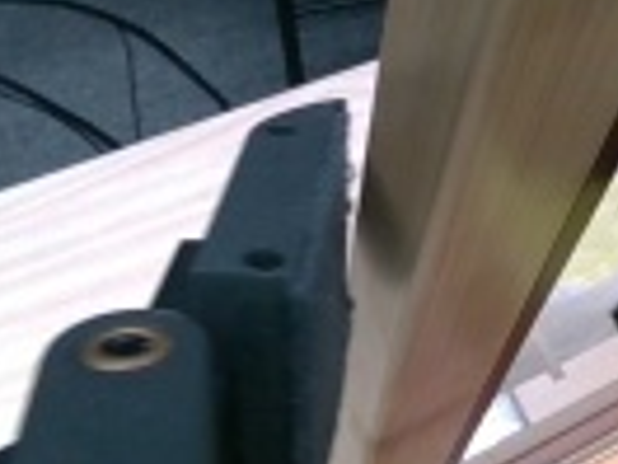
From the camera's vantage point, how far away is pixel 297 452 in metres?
0.08

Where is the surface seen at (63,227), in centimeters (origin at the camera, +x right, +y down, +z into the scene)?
(-9.9, -0.3, 42.9)

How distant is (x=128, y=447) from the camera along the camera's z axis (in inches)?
2.48

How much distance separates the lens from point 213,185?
439 millimetres

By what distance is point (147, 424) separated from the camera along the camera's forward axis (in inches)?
2.56

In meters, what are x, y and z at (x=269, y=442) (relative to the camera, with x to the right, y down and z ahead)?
(-0.003, 0.016, 0.081)

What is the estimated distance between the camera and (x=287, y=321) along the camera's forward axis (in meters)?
0.08

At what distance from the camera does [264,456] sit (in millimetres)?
82

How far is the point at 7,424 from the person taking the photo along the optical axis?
14.62 inches

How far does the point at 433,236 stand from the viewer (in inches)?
3.68

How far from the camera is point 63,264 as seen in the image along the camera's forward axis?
41.7 cm

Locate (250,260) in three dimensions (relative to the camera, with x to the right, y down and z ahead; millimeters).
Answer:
(-4, 2, 80)
